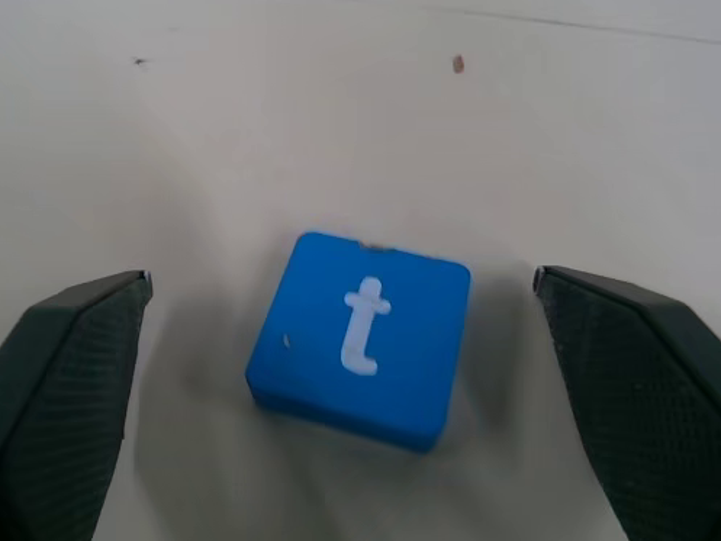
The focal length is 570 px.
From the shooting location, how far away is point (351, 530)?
0.088 metres

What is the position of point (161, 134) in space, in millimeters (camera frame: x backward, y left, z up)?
(-129, 46, 32)

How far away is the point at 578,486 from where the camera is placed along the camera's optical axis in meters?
0.091

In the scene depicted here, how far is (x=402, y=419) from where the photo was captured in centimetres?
8.3

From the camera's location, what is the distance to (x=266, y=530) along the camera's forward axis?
8.8 centimetres

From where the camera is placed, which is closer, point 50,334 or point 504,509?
point 50,334

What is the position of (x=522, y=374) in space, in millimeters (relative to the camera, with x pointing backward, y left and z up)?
(-103, -28, -18)

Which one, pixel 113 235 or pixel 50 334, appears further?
pixel 113 235

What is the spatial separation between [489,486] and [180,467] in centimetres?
4.9

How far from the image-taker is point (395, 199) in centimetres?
12.1

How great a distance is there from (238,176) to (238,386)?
4.8cm

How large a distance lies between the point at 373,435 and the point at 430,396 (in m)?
0.011

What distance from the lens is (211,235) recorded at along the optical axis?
0.115 metres

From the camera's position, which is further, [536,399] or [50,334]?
[536,399]

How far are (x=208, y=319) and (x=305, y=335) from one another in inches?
1.00

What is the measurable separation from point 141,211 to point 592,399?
9.1 centimetres

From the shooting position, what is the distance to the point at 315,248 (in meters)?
0.100

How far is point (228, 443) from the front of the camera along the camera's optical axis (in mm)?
95

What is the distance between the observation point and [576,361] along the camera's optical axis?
0.288ft

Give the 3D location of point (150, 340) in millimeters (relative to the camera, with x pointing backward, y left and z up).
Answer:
(-103, 39, -13)
